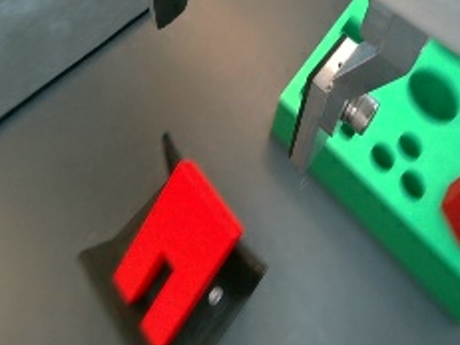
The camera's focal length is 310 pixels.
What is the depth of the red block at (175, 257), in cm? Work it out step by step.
Real size ~ 6.9 cm
Endpoints: (137, 233), (211, 281)
Size in the image = sqrt((211 - 137)**2 + (281 - 233)**2) = 88 px
Distance = focal length * real size / size in the image = 310 * 6.9 / 88 = 24.3 cm
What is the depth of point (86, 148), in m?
0.345
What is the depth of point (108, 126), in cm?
35.7
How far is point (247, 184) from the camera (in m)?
0.337
